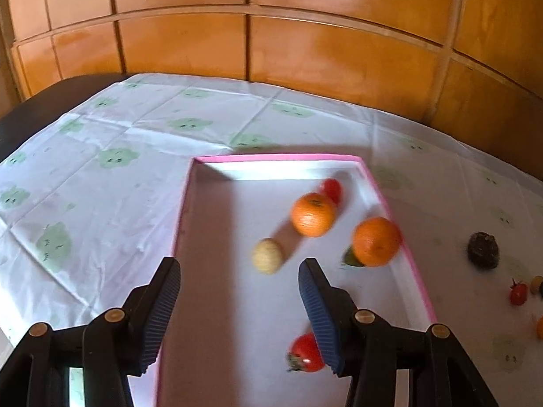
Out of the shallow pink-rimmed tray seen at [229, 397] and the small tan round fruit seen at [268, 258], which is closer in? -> The shallow pink-rimmed tray.
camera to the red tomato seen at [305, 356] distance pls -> 13.9 centimeters.
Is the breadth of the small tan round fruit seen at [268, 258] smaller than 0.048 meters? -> Yep.
